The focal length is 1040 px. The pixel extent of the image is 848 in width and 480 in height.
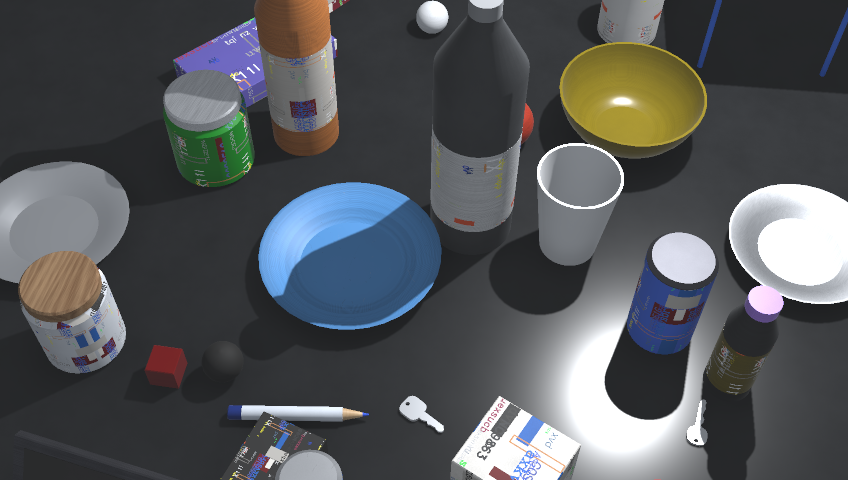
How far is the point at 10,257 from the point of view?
1093 millimetres

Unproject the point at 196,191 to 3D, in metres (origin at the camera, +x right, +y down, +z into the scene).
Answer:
(-0.253, -0.054, 1.158)

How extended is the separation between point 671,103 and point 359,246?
41.0cm

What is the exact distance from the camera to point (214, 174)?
1.138m

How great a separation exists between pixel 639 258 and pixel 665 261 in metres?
0.153

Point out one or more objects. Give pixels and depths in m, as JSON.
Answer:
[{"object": "key", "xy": [419, 413], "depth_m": 0.991}]

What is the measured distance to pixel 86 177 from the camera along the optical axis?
115.1 centimetres

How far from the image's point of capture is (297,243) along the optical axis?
1107mm

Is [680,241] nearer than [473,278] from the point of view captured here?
Yes

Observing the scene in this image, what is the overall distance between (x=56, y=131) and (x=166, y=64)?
0.519 ft

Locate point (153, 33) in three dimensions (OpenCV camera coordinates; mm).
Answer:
(-341, -260, 1314)

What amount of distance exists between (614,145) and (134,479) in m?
0.624

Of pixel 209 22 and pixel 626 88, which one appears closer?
pixel 626 88

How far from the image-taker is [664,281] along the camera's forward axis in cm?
94.4

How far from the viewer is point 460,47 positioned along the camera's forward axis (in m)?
0.913

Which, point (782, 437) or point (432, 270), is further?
point (432, 270)

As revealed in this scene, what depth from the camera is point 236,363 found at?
992 millimetres

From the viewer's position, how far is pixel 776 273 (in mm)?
1092
